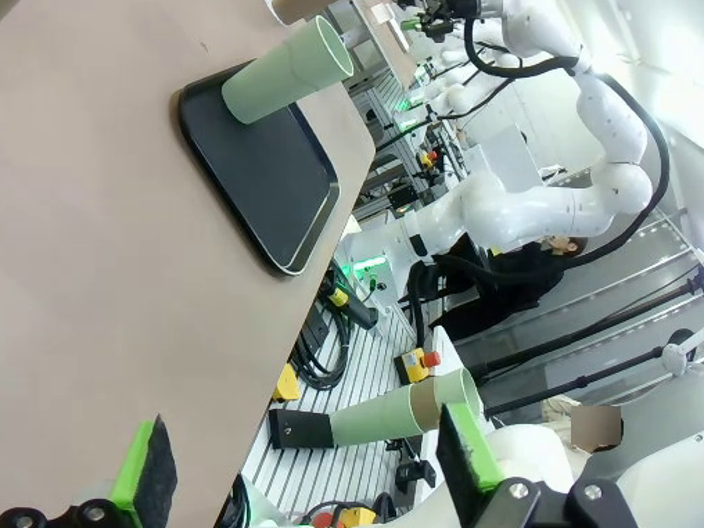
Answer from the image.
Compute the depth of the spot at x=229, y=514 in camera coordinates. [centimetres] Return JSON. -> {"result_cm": 50.3}
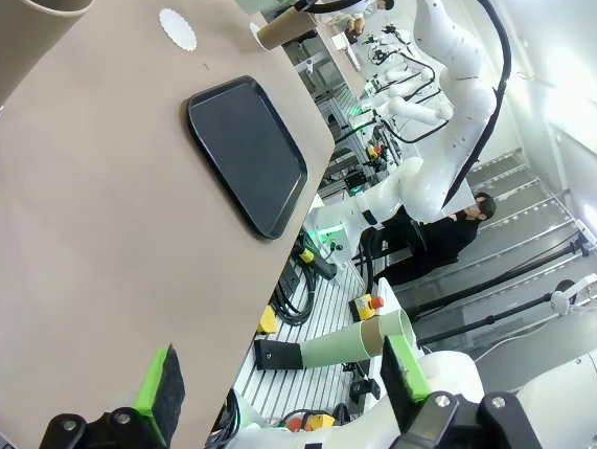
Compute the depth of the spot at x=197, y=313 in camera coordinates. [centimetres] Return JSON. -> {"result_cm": 40.6}
